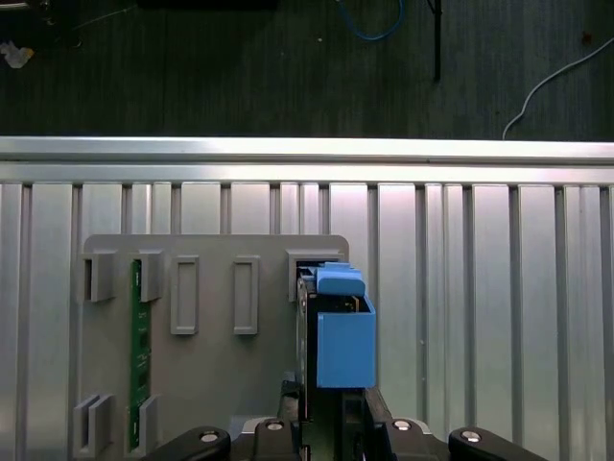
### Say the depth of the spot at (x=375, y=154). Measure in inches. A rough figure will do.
about 12 inches

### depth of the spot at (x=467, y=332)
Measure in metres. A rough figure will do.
about 0.31 metres

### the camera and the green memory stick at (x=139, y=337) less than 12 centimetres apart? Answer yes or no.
no

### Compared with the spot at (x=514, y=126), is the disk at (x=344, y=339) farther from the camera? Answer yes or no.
no

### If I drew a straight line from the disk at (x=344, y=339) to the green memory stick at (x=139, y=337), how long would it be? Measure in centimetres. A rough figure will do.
about 20 centimetres

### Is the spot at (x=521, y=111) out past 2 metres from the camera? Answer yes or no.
no

